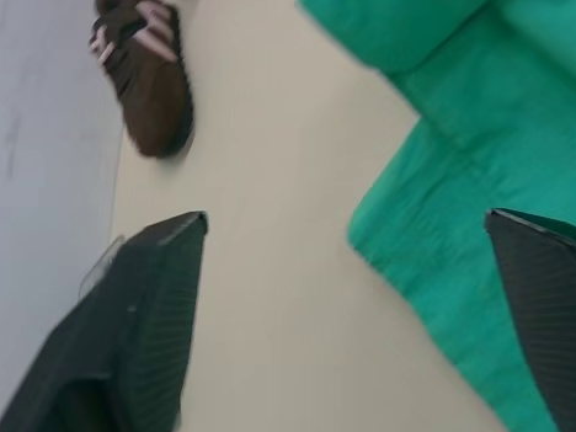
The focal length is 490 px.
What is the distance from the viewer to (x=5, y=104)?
0.47 metres

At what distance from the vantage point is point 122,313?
0.07 m

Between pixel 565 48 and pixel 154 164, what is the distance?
0.39 meters

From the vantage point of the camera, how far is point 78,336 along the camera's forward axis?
0.06 metres

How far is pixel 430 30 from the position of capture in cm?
17.5

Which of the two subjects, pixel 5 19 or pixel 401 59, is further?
pixel 5 19

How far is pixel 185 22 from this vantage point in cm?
45.2

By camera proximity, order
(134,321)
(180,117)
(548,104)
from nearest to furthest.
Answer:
(134,321) < (548,104) < (180,117)

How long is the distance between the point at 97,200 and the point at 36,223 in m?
0.06

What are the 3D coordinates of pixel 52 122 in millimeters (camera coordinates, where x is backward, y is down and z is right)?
(-489, -96, -242)

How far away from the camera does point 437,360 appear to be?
0.19m

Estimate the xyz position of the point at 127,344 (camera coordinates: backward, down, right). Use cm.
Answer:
(-6.1, 1.6, -2.0)

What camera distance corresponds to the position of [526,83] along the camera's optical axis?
0.17 m

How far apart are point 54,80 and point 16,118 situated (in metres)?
0.06

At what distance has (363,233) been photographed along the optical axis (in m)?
0.22

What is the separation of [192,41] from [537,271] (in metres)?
0.41

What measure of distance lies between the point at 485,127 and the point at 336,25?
0.07 meters

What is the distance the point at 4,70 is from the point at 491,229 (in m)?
0.50

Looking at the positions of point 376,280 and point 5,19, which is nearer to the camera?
point 376,280

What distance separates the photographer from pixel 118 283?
0.229 feet

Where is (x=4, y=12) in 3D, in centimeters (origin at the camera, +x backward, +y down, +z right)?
(-46.1, -20.0, -28.0)

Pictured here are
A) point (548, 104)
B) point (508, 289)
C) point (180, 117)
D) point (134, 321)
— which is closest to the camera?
point (134, 321)

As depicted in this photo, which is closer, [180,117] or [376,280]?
[376,280]
